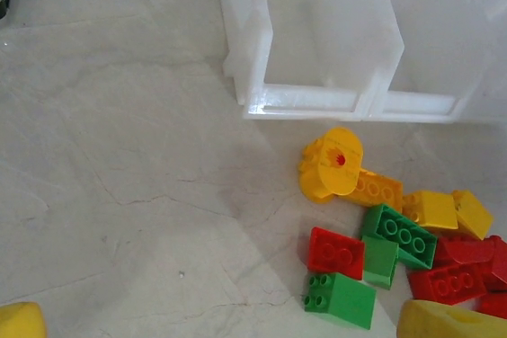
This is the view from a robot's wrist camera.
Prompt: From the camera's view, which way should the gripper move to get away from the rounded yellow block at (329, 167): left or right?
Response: left

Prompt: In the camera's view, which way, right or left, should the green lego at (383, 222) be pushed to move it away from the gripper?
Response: right

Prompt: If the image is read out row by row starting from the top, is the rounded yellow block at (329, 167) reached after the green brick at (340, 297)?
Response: no

